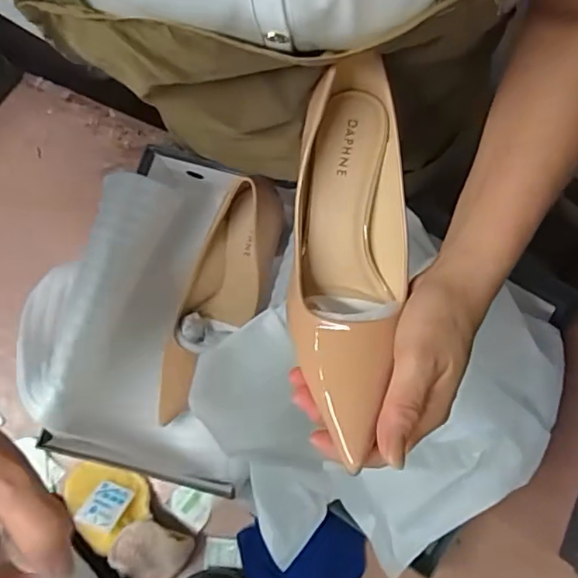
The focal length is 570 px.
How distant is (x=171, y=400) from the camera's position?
584 millimetres

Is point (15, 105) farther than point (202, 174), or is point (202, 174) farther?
point (15, 105)

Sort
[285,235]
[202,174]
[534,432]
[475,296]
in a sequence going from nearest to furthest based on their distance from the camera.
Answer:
[475,296]
[534,432]
[285,235]
[202,174]

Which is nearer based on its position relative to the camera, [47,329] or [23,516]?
[23,516]

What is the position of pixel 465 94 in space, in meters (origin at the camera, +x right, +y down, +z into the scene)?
(0.147, -0.162, 0.448)

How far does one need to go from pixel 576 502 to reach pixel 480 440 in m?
0.188

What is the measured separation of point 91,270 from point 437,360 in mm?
357

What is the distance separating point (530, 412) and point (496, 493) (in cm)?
7.0

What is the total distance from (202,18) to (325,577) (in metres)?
0.464

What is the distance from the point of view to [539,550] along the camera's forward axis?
1.728ft

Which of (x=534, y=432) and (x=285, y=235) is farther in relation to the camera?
(x=285, y=235)

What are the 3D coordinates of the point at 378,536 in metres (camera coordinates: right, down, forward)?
(0.072, 0.197, 0.457)

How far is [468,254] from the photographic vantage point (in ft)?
1.097

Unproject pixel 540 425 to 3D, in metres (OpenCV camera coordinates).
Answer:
(0.207, 0.112, 0.451)

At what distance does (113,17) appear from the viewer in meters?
0.278

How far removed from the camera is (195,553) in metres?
0.559

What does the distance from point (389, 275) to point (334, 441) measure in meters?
0.119

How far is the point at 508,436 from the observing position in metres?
0.430

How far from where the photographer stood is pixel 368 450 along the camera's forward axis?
12.19 inches

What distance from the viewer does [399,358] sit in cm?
31.3

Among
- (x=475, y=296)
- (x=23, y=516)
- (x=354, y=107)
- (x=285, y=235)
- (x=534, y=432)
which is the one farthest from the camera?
(x=285, y=235)

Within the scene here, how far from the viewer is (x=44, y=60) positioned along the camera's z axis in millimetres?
711

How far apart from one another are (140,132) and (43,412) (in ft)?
1.091
